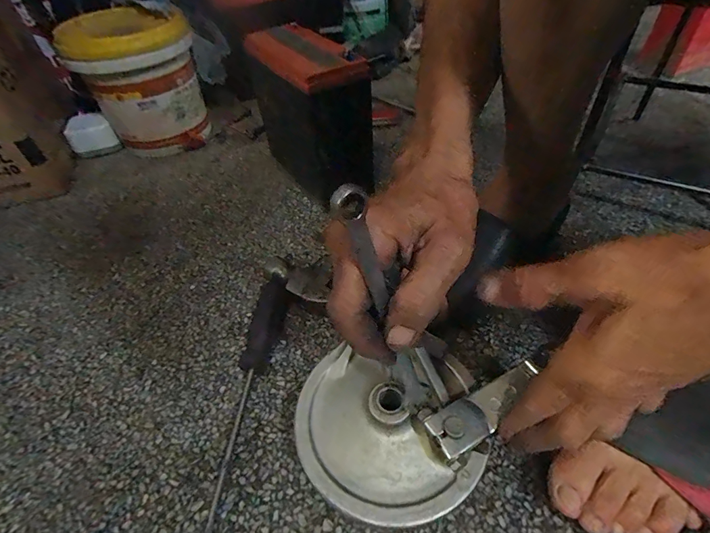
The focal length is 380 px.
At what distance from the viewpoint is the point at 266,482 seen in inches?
11.24

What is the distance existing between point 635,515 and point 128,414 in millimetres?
378

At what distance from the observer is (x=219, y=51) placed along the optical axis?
0.665 meters

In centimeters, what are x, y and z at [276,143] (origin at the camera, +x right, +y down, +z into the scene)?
(-12.2, -19.2, 59.6)

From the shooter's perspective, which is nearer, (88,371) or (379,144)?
(88,371)

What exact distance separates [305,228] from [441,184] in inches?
11.50

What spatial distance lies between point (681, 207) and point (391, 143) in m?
0.386

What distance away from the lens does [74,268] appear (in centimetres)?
46.5

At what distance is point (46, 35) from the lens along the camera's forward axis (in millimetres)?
734

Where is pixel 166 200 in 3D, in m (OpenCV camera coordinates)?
(-0.270, -0.094, 0.548)

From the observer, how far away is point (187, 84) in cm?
60.3

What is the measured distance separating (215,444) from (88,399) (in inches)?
5.25

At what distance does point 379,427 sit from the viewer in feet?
0.808

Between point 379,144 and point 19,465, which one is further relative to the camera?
point 379,144

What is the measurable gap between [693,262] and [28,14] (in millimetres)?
965

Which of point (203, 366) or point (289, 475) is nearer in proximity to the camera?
point (289, 475)

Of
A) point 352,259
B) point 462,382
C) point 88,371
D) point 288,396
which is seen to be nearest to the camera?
point 352,259

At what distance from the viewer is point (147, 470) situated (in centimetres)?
29.9

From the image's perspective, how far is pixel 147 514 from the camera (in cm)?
27.8

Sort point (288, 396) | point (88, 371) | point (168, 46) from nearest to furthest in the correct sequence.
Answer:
point (288, 396), point (88, 371), point (168, 46)

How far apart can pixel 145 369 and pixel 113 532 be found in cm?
13.0

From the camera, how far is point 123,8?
59.7 cm

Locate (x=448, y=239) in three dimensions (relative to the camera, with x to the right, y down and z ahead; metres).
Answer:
(0.046, -0.013, 0.187)
